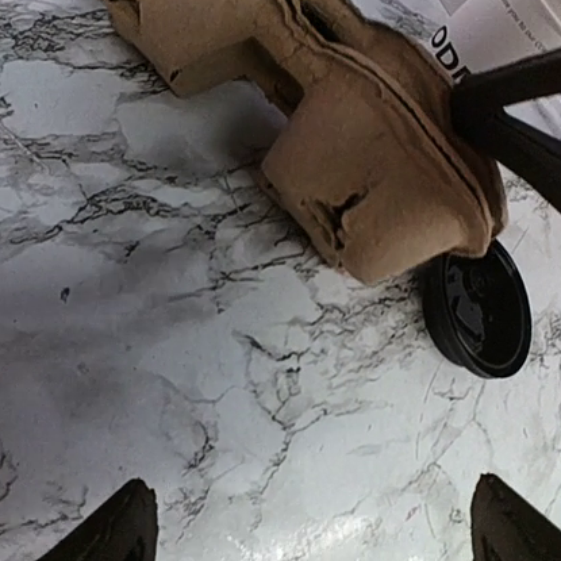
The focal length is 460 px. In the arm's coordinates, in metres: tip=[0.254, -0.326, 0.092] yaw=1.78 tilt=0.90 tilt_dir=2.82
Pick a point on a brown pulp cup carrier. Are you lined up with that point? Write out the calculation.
Brown pulp cup carrier: at (368, 164)
Where the gripper would land if it went straight down: (197, 464)
Error right in the picture ≈ 0.034 m
Error up in the picture ≈ 0.103 m
Picture right, in the arm's axes = (cos(yaw), sin(yaw)) = (cos(1.78), sin(1.78)) = (-0.208, 0.978)
Picture up, in the arm's axes = (-sin(yaw), cos(yaw)) = (-0.978, -0.208)
Move = error right · picture right + error up · picture up = 0.034 · (-0.208, 0.978) + 0.103 · (-0.978, -0.208) = (-0.108, 0.012) m
Goal = tip + move = (0.254, -0.326) + (-0.108, 0.012) = (0.146, -0.314) m
Distance to move = √((-0.108)² + 0.012²) = 0.109 m
Lined up (within 0.02 m)? 0.109 ≥ 0.02, so no
